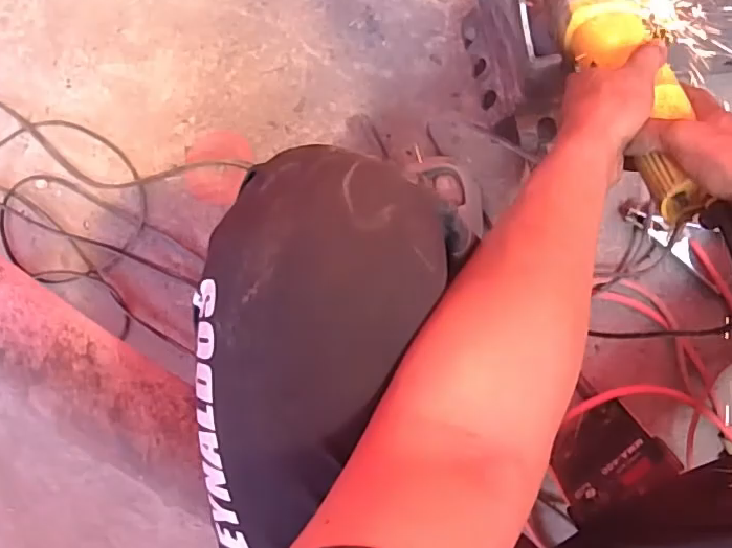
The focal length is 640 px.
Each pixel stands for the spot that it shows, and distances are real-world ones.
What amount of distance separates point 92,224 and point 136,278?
0.307 feet

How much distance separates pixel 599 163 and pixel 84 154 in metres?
0.640

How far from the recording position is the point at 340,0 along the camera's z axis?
71.4 centimetres

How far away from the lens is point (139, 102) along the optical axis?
74.7 centimetres

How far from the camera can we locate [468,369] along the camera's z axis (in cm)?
28.3

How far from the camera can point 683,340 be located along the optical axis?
2.431 feet

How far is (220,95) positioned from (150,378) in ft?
1.137

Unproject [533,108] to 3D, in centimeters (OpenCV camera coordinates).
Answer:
(14.8, -15.6, 56.5)

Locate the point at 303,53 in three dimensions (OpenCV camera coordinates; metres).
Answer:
(-0.082, -0.260, 0.725)

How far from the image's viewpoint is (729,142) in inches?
14.28

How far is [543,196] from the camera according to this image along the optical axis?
0.365 m

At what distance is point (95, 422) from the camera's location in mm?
547

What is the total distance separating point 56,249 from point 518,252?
0.665m

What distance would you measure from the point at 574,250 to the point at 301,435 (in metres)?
0.180

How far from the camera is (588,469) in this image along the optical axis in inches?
26.66

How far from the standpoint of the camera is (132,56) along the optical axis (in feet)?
2.413

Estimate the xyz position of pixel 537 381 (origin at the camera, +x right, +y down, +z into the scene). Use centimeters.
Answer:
(8.2, 5.2, 29.7)
